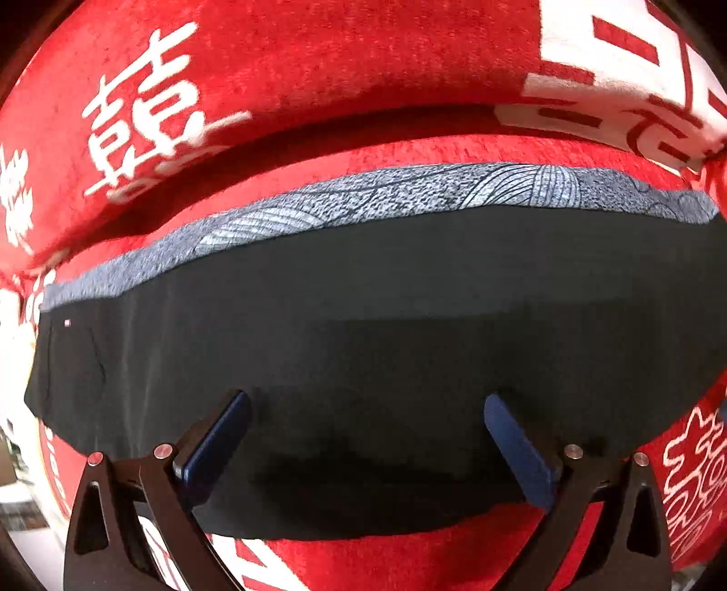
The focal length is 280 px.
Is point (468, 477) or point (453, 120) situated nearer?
point (468, 477)

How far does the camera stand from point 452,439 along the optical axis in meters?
0.106

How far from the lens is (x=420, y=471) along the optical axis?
10.4 centimetres

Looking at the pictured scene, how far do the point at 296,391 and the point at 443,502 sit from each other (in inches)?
3.34

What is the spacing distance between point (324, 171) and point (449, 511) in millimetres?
232

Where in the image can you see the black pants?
[386,327]

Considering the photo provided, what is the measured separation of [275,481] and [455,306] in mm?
123

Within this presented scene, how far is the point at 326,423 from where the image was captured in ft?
0.395

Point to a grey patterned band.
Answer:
(409, 200)

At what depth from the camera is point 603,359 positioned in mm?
95

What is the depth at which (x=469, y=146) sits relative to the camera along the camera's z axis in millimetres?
175

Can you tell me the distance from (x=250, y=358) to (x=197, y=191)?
0.203 metres

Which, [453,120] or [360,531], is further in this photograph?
[453,120]

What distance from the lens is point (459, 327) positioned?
0.392ft

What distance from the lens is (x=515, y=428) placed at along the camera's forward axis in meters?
0.078

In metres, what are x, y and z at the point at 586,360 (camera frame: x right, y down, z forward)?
(0.101, 0.023, 0.098)

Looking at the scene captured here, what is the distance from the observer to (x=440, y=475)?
102 millimetres

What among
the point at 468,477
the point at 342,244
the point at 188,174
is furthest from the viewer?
the point at 188,174

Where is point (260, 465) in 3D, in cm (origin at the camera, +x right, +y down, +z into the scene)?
(-5.4, 7.9, 12.0)
